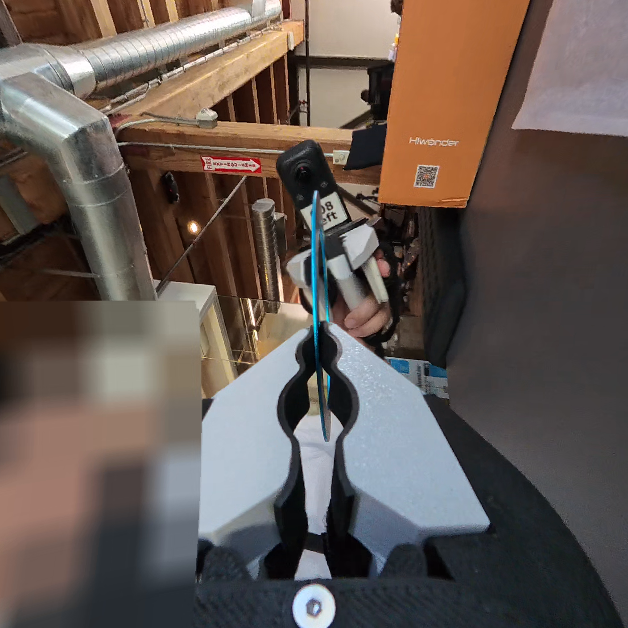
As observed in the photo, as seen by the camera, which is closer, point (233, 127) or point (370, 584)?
point (370, 584)

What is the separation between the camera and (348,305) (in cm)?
34.1

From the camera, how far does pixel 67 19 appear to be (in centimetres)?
324.3

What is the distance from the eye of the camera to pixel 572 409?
0.435ft

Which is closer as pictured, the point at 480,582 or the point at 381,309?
the point at 480,582

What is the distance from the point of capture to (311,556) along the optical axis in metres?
0.350

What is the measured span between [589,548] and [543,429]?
0.167 ft

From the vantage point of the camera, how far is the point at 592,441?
11.8 centimetres

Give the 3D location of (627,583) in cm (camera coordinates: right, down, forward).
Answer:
(8.9, 7.7, 9.1)

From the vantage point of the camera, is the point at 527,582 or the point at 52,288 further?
the point at 52,288

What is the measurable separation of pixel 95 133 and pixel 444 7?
2.432 metres

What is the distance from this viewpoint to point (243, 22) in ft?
17.036

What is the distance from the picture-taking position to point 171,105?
11.901 ft

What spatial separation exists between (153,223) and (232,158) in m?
1.727

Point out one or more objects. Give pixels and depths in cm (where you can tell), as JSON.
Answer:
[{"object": "thin blue ring", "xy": [311, 264]}, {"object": "orange box", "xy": [448, 69], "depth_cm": 30.2}, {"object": "dark table", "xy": [587, 347], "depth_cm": 13.1}]

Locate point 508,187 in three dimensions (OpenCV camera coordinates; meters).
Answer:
(0.131, -0.081, 0.250)

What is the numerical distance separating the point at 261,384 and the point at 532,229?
0.178 metres

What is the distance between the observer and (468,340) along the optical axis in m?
0.282
